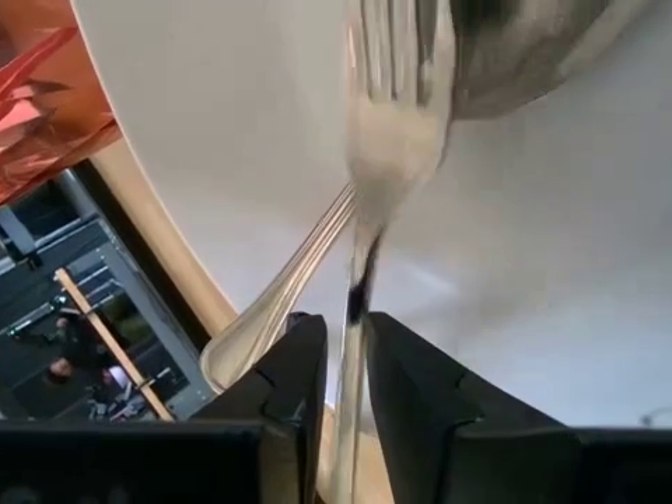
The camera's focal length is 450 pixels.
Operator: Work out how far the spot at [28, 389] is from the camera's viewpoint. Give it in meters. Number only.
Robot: 2.989
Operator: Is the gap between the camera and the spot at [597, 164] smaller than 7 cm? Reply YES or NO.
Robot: NO.
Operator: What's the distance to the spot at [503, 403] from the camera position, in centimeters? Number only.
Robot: 6.5
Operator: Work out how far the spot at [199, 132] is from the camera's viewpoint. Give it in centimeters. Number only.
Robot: 14.0
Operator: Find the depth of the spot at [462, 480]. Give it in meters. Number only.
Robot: 0.059
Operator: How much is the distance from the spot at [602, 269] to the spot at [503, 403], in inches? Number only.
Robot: 2.3
